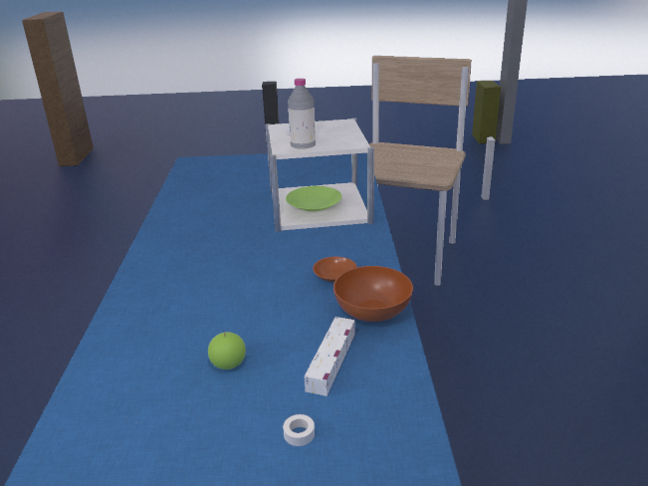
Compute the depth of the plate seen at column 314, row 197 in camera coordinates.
The depth is 1.84 metres.
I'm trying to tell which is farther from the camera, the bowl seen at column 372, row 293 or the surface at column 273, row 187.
The surface at column 273, row 187, it's more distant.
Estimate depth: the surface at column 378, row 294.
I'd estimate 1.37 metres.
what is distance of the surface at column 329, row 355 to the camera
The camera is 1.15 metres from the surface at column 329, row 355.
